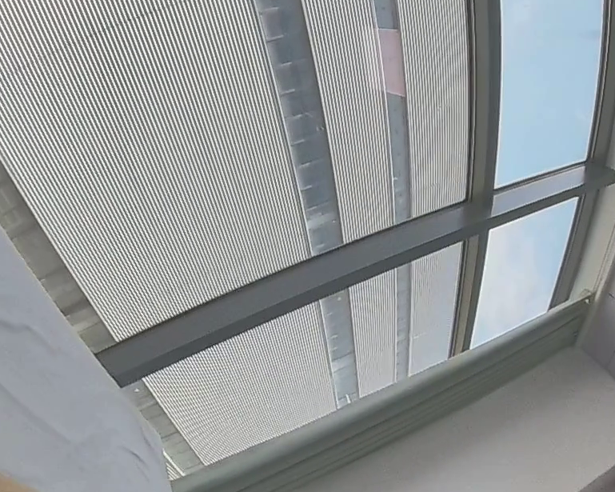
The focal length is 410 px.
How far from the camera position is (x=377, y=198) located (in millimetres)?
1640

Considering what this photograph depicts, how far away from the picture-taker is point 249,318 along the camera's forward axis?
1.44 m

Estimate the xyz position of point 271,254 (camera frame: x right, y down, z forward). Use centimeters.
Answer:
(-13.1, 3.0, 154.3)

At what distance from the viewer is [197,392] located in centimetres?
152.1

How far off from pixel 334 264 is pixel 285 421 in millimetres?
794

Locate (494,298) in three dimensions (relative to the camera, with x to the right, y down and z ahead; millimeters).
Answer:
(998, 232, 2144)

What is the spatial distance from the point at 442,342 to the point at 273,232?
116.5 cm

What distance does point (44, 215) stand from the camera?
1092 mm

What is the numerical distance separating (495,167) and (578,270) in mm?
1161

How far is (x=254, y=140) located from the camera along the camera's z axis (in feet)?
4.33

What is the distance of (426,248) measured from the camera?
5.486 ft

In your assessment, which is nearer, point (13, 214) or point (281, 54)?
point (13, 214)

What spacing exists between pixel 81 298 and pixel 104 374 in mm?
271

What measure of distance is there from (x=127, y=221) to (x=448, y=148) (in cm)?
123.3

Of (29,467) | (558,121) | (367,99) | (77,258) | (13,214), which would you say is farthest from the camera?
(558,121)

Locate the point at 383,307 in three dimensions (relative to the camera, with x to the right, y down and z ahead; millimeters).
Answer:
(330, 255, 1787)

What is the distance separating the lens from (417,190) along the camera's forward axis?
1711 millimetres

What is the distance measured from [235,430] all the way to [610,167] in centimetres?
239.0

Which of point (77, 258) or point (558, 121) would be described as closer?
point (77, 258)

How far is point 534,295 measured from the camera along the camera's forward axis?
2.33 metres

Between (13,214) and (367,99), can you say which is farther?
(367,99)

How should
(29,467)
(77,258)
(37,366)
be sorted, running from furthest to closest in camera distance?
(77,258) → (37,366) → (29,467)

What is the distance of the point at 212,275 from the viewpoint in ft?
4.79
